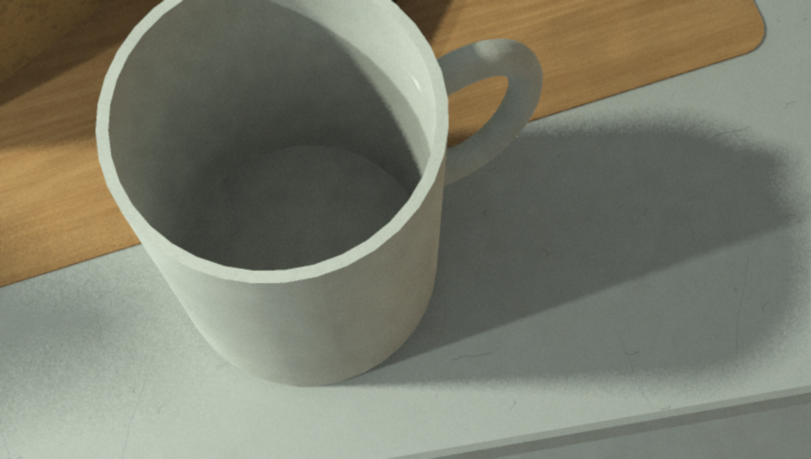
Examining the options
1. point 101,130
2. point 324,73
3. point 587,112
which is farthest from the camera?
point 587,112

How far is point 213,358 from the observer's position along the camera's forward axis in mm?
375

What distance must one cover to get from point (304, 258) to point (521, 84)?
10.0cm

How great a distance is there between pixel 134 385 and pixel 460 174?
0.405 feet

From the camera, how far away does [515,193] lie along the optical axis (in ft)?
1.293

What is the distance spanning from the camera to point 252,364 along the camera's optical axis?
0.354 meters

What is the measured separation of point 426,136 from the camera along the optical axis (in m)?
0.320

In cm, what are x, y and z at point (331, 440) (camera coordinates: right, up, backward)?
(-2.3, -6.6, -36.6)

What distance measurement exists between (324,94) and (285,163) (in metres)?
0.044

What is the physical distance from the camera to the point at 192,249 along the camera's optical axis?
1.253ft

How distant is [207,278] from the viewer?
27.1cm

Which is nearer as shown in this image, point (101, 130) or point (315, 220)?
point (101, 130)

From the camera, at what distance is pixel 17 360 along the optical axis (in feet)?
1.229

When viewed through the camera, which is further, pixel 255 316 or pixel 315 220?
pixel 315 220

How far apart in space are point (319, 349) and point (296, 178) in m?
0.081

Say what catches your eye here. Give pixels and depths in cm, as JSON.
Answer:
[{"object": "mug", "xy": [296, 169], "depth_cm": 39.1}]

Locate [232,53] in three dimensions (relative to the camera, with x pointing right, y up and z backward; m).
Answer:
(-0.048, 0.049, -0.326)

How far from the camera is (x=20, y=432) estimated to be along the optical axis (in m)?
0.367
